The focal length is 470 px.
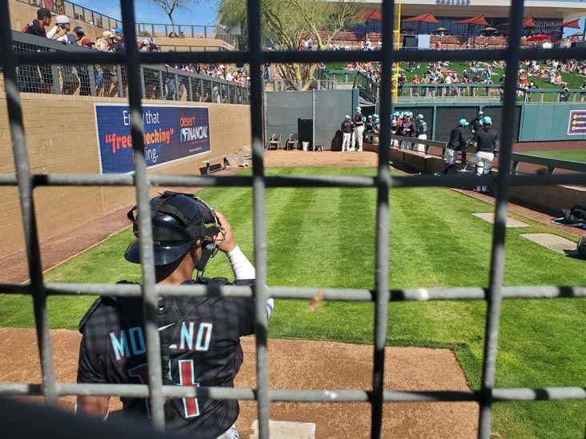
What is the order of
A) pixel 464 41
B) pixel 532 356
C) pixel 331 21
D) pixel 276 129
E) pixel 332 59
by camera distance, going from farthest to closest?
1. pixel 464 41
2. pixel 331 21
3. pixel 276 129
4. pixel 532 356
5. pixel 332 59

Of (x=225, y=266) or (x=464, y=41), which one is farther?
(x=464, y=41)

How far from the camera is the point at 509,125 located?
1.18 m

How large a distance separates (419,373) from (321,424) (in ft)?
3.65

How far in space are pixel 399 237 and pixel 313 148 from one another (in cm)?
1680

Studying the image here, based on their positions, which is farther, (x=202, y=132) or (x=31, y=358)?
(x=202, y=132)

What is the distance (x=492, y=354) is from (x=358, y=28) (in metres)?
55.6

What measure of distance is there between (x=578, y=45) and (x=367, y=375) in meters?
3.44

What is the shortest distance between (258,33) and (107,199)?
1038 centimetres

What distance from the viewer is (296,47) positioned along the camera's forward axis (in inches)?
1332

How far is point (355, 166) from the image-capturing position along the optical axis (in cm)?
1798

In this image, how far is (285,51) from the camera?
120cm

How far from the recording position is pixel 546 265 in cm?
686

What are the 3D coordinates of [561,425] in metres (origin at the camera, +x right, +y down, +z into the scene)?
(1.98, 1.51, 3.44)

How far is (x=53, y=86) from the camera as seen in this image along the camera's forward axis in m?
8.74

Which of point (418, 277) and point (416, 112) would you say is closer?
point (418, 277)

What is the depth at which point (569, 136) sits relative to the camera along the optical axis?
30.4 meters

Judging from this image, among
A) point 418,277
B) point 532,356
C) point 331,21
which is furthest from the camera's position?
point 331,21

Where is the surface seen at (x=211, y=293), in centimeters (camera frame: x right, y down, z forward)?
(-22, 20, 125)

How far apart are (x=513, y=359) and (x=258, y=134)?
4.05 meters

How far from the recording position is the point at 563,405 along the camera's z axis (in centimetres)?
369

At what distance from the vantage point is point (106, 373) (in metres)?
2.15

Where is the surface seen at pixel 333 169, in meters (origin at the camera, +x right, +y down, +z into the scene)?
(1.49, -1.83, 17.28)
